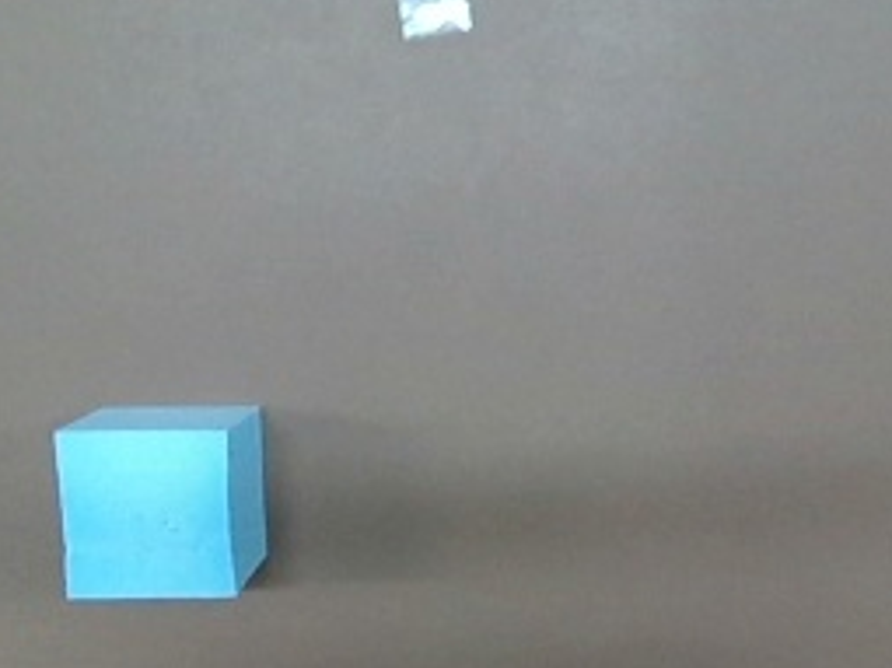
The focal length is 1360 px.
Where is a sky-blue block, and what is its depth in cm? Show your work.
Pixel: (159, 477)
Opposite edges: (62, 504), (264, 499)
Size in the image = √((264 − 62)² + (504 − 499)²) = 202 px
True size ≈ 7.4 cm
Distance from the camera = focal length × true size / size in the image = 1360 × 7.4 / 202 = 49.8 cm
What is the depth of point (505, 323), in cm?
51.3
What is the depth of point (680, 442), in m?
0.52
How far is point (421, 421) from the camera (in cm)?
52.3
